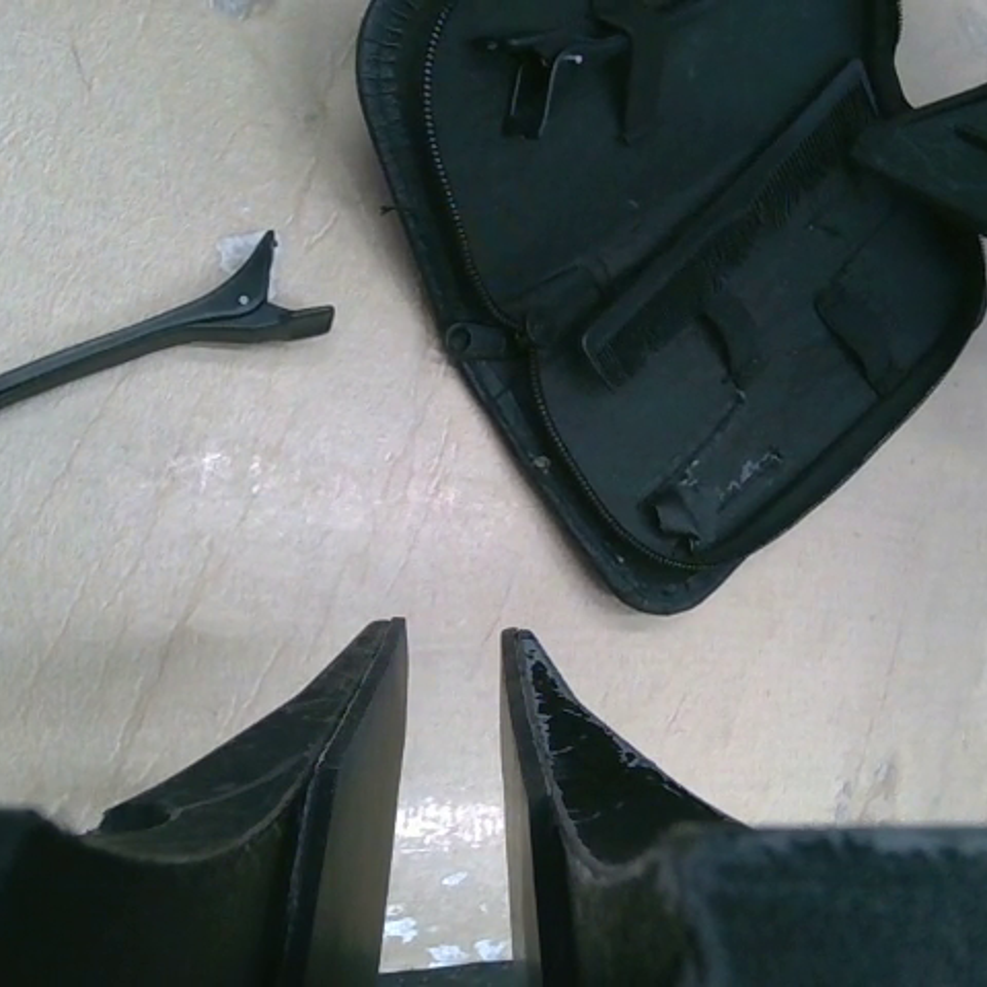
With the gripper as reference, the thin black clip at (x=233, y=317) sits to the left.
The forward distance from the fingertips along the approach axis to the thin black clip at (x=233, y=317) is 8.9cm.
